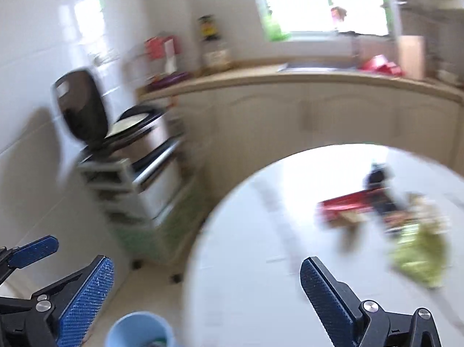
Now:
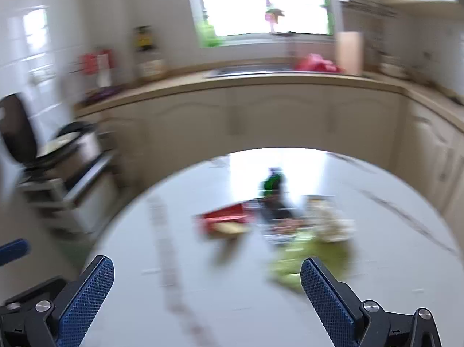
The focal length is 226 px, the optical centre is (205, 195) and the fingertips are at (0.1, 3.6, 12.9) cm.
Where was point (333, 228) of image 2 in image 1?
[434, 222]
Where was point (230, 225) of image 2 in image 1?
[350, 214]
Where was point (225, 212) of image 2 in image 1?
[344, 202]
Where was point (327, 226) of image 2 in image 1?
[430, 219]
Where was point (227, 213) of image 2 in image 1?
[345, 203]
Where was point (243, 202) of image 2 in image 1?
[356, 193]
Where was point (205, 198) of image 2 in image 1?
[315, 186]
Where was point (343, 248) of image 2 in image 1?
[440, 241]
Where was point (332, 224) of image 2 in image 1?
[434, 218]
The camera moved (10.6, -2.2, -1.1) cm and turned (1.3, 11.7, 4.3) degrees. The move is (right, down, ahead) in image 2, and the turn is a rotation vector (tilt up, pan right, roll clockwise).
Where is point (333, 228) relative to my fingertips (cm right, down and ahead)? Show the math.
Match in image 1: (434, 222)
Lens distortion: too large to triangulate
Depth by eye: about 23.5 cm
Right of the camera: about 15.2 cm
Down from the camera: about 4.0 cm
From the fingertips = (right, down, depth) - fingertips = (15.2, 4.0, 23.5) - (0.1, 3.6, 12.9) = (15.1, 0.4, 10.6) cm
If I closed now, would that point be between the fingertips? no
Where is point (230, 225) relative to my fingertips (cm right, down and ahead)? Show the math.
Match in image 1: (350, 214)
Lens distortion: too large to triangulate
Depth by eye: about 29.4 cm
Right of the camera: about 3.4 cm
Down from the camera: about 4.0 cm
From the fingertips = (right, down, depth) - fingertips = (3.4, 4.0, 29.4) - (0.1, 3.6, 12.9) = (3.3, 0.4, 16.5) cm
If I closed now, would that point be between the fingertips? no
